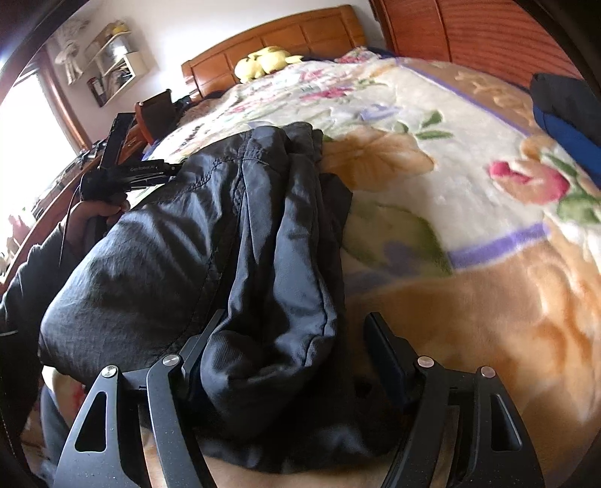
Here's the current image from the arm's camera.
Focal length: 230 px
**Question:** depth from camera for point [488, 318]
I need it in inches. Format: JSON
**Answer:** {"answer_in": 3.9}

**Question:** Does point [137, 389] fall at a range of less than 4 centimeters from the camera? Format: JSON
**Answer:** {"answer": false}

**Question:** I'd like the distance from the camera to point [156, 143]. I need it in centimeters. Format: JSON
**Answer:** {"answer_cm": 111.1}

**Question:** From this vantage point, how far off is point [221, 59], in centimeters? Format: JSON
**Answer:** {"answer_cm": 127.3}

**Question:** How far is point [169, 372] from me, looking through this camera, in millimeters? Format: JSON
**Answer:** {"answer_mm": 68}

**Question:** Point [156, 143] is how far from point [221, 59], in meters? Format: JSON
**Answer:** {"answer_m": 0.853}

